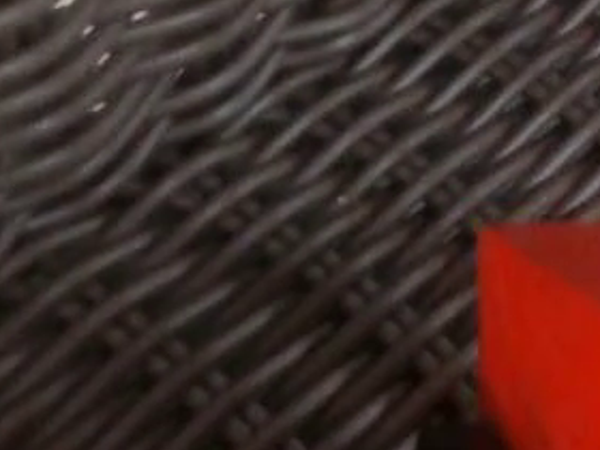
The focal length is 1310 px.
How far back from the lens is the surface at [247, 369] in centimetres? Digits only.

15.3

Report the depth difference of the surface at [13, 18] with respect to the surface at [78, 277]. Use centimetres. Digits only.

-2.4

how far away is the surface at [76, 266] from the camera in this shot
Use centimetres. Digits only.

15.1

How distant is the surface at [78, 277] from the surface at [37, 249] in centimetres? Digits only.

0.6

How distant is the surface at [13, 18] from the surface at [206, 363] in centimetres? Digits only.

4.7

